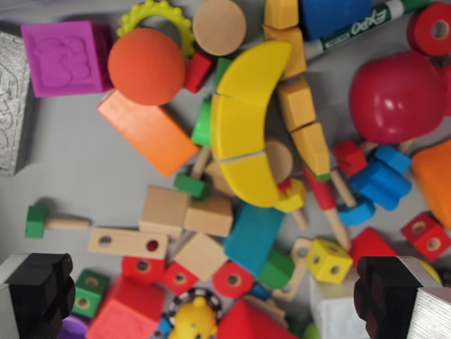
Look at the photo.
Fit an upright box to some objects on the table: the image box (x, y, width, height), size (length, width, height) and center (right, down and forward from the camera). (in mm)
- purple square block: [21, 21, 92, 76]; [57, 54, 51]; [-127, -94, 308] mm
- wooden strip with holes: [88, 227, 80, 32]; [82, 24, 21]; [-102, 76, 380] mm

